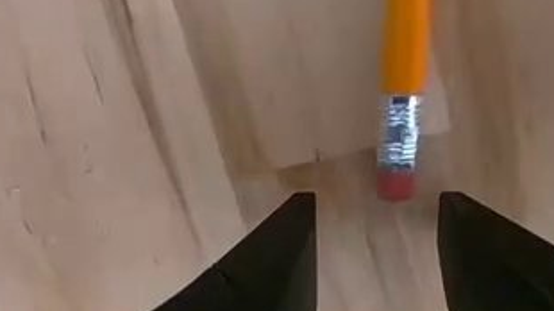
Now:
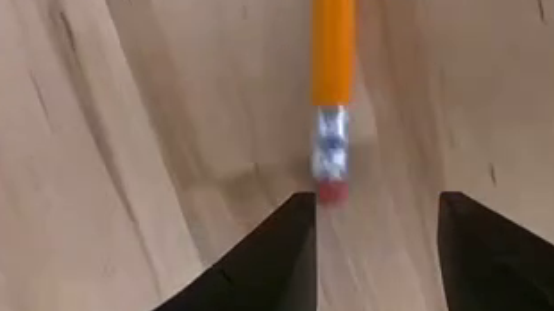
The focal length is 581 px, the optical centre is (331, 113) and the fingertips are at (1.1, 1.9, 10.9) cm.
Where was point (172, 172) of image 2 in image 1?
[227, 158]
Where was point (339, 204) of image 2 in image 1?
[405, 199]
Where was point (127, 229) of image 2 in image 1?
[179, 217]
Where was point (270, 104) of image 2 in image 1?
[336, 90]
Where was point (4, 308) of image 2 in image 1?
[51, 295]
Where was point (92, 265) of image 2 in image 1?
[140, 253]
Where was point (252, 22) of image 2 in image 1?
[320, 2]
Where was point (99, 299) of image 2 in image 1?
[146, 288]
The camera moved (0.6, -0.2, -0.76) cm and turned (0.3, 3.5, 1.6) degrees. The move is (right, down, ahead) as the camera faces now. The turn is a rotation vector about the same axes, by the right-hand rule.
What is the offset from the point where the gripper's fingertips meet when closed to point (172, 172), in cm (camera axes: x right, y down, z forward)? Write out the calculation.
In image 1: (227, 158)
Lens distortion: small
With the camera's turn undone = (227, 158) rotated by (-0.3, -3.5, -1.6) degrees = (191, 165)
Parallax in x = 191 - 172 = 19 px
Pixels from centre = 191 - 331 = -140 px
Depth = (focal length · move right - pixels from centre · move ahead) / parallax = (581 · 0.6 - (-140) · (-0.76)) / 19 = (348.6 - 106.4) / 19 = 242.2 / 19 = 12.7 cm
Right of the camera = (x - centre x) · depth / focal length = (172 - 331) · 12.7 / 581 = -3.5 cm
Down from the camera = (y - centre y) · depth / focal length = (172 - 113) · 12.7 / 581 = 1.3 cm
Offset = (right, down, depth) - fingertips = (-3.5, 1.3, 12.7) - (1.1, 1.9, 10.9) = (-4.6, -0.6, 1.8) cm
Between the fingers? no
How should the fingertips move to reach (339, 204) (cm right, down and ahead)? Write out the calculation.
In image 1: (405, 199)
Lens distortion: small
With the camera's turn undone = (405, 199) rotated by (-0.3, -3.5, -1.6) degrees = (372, 200)
Parallax in x = 372 - 339 = 33 px
Pixels from centre = 372 - 331 = 41 px
Depth = (focal length · move right - pixels from centre · move ahead) / parallax = (581 · 0.6 - 41 · (-0.76)) / 33 = (348.6 - (-31.16)) / 33 = 379.76 / 33 = 11.5 cm
Right of the camera = (x - centre x) · depth / focal length = (339 - 331) · 11.5 / 581 = 0.2 cm
Down from the camera = (y - centre y) · depth / focal length = (204 - 113) · 11.5 / 581 = 1.8 cm
Offset = (right, down, depth) - fingertips = (0.2, 1.8, 11.5) - (1.1, 1.9, 10.9) = (-0.9, -0.1, 0.6) cm
Between the fingers? maybe
